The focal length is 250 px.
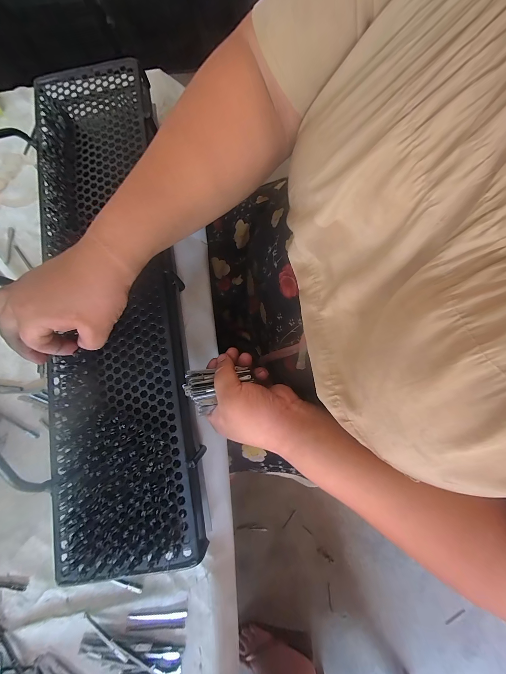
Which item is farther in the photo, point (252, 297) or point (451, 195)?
point (252, 297)

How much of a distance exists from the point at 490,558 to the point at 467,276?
20.8 cm

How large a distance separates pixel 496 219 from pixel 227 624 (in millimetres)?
462

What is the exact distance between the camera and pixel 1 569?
305mm

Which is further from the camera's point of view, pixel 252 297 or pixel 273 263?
pixel 252 297

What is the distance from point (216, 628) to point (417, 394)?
1.188ft

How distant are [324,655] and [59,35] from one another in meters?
2.049

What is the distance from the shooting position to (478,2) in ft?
0.371

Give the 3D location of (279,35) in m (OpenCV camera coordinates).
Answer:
(0.020, -0.231, 0.194)

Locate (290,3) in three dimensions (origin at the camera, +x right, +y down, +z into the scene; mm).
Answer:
(27, -242, 184)

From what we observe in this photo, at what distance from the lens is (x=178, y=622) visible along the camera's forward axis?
292 millimetres

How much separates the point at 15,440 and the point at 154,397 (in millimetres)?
223

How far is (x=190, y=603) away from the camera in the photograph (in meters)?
0.295

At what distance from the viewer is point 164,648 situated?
28.1cm

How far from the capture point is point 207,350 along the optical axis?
373 millimetres

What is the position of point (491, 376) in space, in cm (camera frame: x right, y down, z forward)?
(12.6, 2.1, 13.4)

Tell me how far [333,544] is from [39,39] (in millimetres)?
1897

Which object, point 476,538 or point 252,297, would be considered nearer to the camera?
point 476,538

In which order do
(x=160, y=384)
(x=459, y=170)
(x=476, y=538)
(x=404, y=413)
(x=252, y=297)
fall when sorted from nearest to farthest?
(x=459, y=170), (x=404, y=413), (x=476, y=538), (x=160, y=384), (x=252, y=297)

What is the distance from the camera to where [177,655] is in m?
0.279

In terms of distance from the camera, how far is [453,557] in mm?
195

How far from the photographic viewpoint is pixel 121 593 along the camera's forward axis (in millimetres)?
300

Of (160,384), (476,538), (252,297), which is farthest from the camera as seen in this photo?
(252,297)
